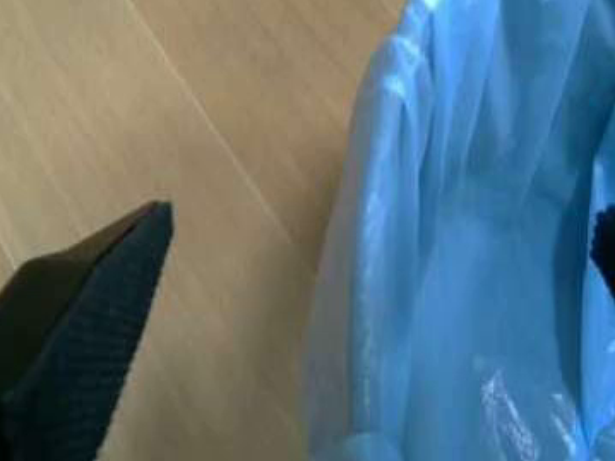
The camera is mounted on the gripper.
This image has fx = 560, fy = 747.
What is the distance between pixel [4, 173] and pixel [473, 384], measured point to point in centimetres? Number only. 31
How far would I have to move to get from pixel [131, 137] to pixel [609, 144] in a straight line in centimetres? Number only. 29
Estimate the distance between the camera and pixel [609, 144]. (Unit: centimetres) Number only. 23
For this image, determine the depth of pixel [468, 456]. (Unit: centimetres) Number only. 27
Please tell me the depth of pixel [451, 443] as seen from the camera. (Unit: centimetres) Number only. 26
